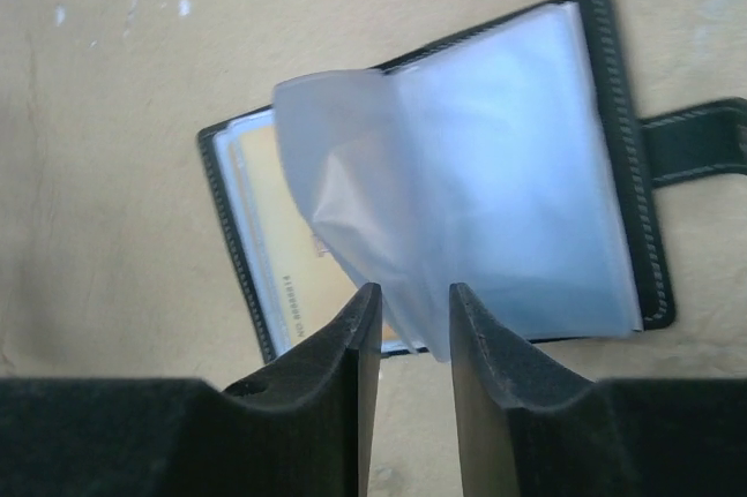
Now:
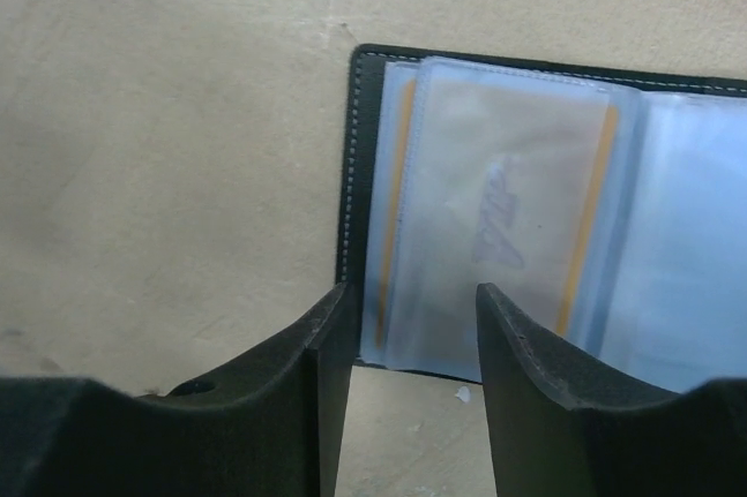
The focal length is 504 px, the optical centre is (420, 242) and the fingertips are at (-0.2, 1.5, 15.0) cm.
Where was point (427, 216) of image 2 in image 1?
[282, 232]
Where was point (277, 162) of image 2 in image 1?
[192, 234]
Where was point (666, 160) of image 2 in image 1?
[423, 122]
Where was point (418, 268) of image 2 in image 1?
[287, 274]
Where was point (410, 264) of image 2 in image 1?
[282, 271]
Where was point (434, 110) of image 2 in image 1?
[252, 156]
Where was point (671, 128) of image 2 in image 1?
[412, 95]
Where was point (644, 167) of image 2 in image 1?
[411, 133]
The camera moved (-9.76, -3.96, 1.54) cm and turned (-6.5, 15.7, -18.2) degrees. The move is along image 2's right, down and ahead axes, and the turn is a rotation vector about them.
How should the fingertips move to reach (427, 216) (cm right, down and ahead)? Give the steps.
Same point in image 1: (282, 232)
Lens distortion: small
With the camera's turn undone = (282, 232) rotated by (6.5, -15.7, 18.2) degrees = (138, 98)
Disparity in x = 138 - 427 = -289 px
Pixels from centre = 138 - 420 = -282 px
Depth = (focal length · move right - pixels from centre · move ahead) / disparity = (504 · (-9.76) - (-282) · 1.54) / (-289) = (-4919.04 - (-434.28)) / (-289) = -4484.76 / (-289) = 15.5 cm
Right of the camera = (x - centre x) · depth / focal length = (427 - 420) · 15.5 / 504 = 0.2 cm
Down from the camera = (y - centre y) · depth / focal length = (216 - 242) · 15.5 / 504 = -0.8 cm
Offset = (right, down, depth) - fingertips = (0.2, -0.8, 15.5) - (-0.2, 1.5, 15.0) = (0.4, -2.3, 0.5) cm
If I closed now, would that point be between the fingertips? no
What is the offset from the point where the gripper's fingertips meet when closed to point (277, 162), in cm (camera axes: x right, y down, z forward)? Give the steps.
Same point in image 1: (192, 234)
Lens distortion: small
With the camera's turn undone = (192, 234) rotated by (6.5, -15.7, 18.2) degrees = (21, 59)
Disparity in x = 21 - 277 = -256 px
Pixels from centre = 21 - 420 = -399 px
Depth = (focal length · move right - pixels from centre · move ahead) / disparity = (504 · (-9.76) - (-399) · 1.54) / (-256) = (-4919.04 - (-614.46)) / (-256) = -4304.58 / (-256) = 16.8 cm
Right of the camera = (x - centre x) · depth / focal length = (277 - 420) · 16.8 / 504 = -4.8 cm
Down from the camera = (y - centre y) · depth / focal length = (162 - 242) · 16.8 / 504 = -2.7 cm
Offset = (right, down, depth) - fingertips = (-4.8, -2.7, 16.8) - (-0.2, 1.5, 15.0) = (-4.6, -4.2, 1.8) cm
If I closed now, would that point be between the fingertips? no
